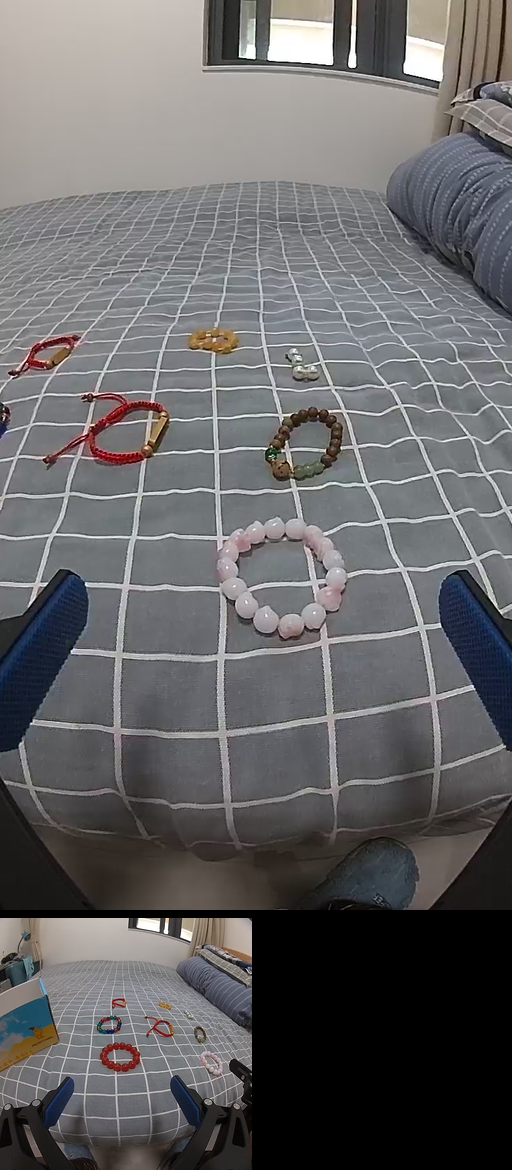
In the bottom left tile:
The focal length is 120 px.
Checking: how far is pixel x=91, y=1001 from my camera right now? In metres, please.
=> ~0.396m
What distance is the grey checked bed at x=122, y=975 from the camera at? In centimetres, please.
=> ~73.8cm
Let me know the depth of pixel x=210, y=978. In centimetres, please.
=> ~54.5cm
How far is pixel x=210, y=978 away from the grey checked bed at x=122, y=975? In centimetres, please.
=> ~61.3cm
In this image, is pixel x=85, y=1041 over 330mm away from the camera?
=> no
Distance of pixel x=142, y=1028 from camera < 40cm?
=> yes
